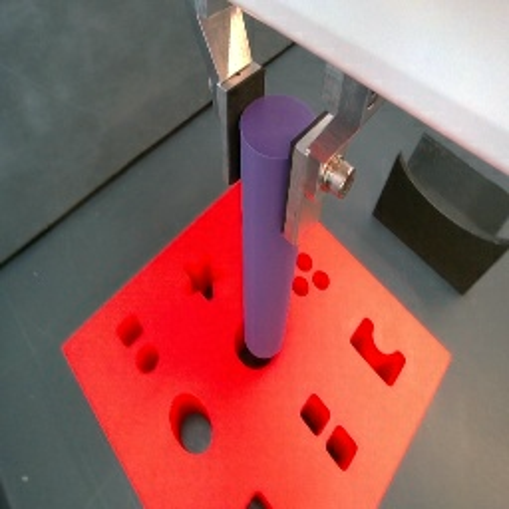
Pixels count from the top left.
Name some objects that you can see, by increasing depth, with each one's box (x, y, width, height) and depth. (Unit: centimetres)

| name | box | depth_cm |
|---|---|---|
| red board with holes | [64, 187, 385, 322] | 24.4 |
| black curved block | [374, 135, 135, 157] | 30.9 |

